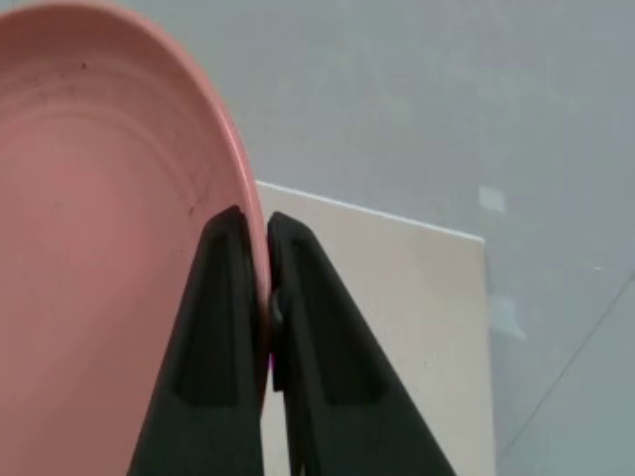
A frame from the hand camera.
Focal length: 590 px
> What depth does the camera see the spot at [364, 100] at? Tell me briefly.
The spot at [364, 100] appears at a camera distance of 63.3 centimetres.
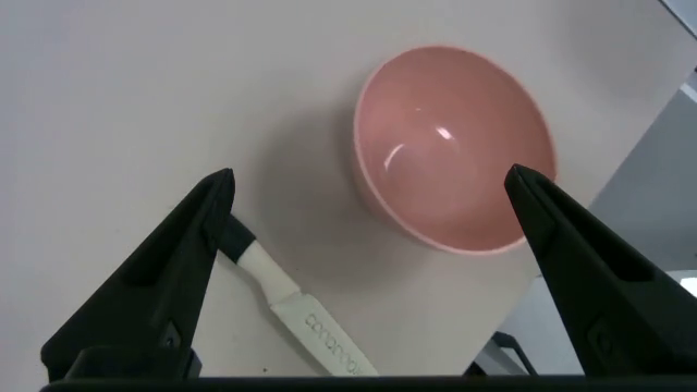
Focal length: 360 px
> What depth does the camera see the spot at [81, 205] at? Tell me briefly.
The spot at [81, 205] appears at a camera distance of 24.8 centimetres.
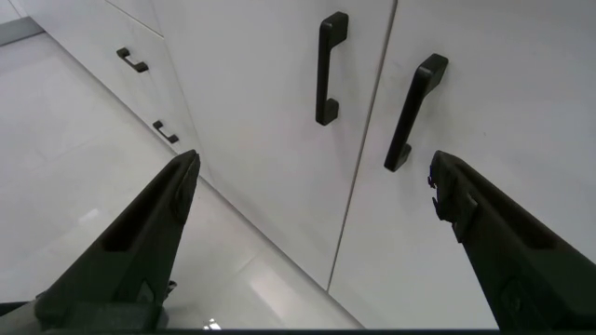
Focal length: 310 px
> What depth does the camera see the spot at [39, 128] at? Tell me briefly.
The spot at [39, 128] appears at a camera distance of 113.6 centimetres.
